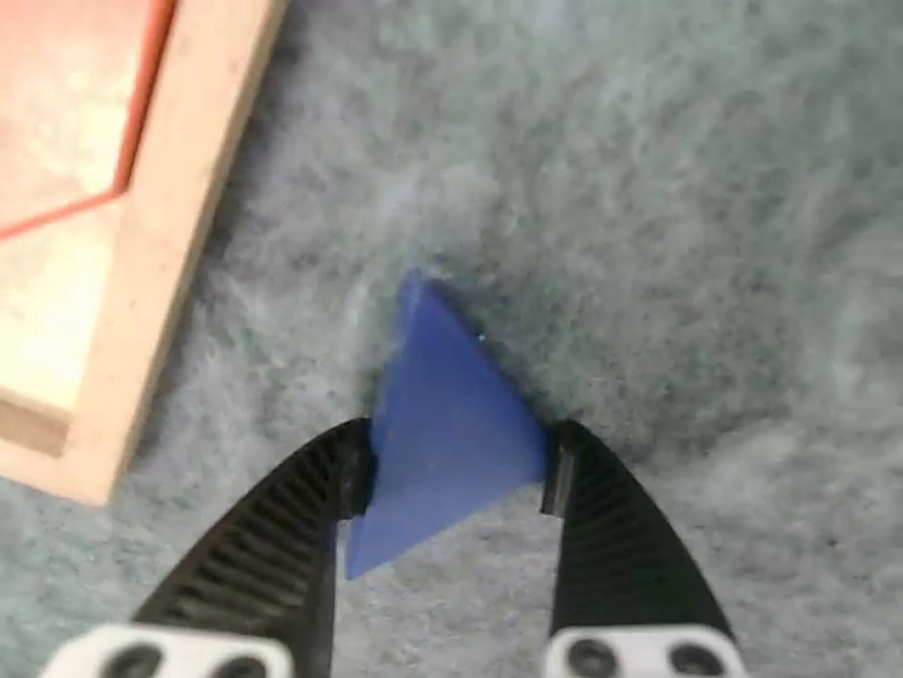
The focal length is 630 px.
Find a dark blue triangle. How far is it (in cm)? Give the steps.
Location: (445, 425)
Edge pixels: (369, 422), (544, 454)
Span in the image = √((544 − 369)² + (454 − 422)²) = 178 px
Physical span ≈ 3.1 cm
Depth = focal length × physical span ÷ span in the image = 630 × 3.1 ÷ 178 = 11.0 cm
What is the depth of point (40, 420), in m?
0.113
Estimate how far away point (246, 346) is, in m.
0.108
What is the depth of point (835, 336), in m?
0.101
